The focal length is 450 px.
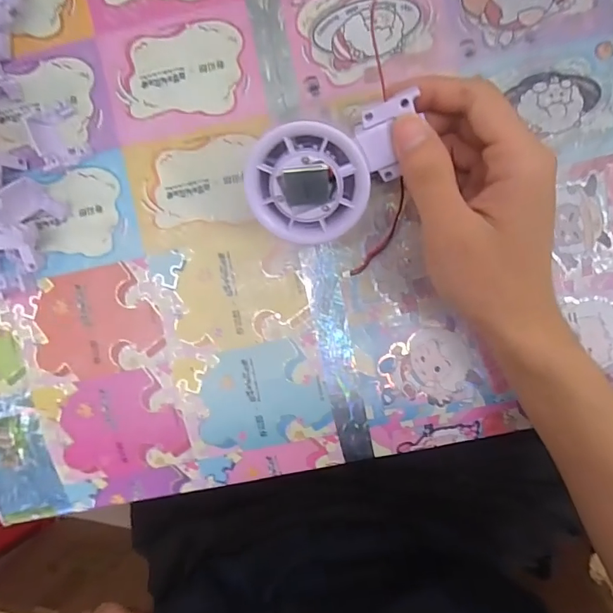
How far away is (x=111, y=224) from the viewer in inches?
10.94

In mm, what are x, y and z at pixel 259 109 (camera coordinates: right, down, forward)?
(-28, -118, 271)

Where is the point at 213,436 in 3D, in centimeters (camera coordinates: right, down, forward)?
(-5.8, 8.1, 28.6)

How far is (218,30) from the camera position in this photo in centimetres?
26.9

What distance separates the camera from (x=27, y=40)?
0.894ft

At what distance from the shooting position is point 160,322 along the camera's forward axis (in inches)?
11.07

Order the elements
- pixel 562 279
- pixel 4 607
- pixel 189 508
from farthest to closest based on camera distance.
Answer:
1. pixel 4 607
2. pixel 189 508
3. pixel 562 279

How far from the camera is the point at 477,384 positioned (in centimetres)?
27.4

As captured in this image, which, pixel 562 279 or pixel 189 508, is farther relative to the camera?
pixel 189 508

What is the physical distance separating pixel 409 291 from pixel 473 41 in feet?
0.49

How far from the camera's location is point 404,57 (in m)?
0.27

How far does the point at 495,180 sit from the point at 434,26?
0.393 ft

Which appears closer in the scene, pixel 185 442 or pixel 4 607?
pixel 185 442

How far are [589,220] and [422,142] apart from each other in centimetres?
13.0

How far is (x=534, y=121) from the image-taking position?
26.4 cm

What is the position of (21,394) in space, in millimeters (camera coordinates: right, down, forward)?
(-179, 55, 285)

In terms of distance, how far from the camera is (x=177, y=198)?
0.907 ft

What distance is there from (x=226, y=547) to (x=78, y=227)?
0.29 meters

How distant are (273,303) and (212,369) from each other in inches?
2.19

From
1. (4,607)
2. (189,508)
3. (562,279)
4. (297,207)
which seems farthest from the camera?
(4,607)

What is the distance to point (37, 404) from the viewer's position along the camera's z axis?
0.28 meters

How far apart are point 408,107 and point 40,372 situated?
0.858ft
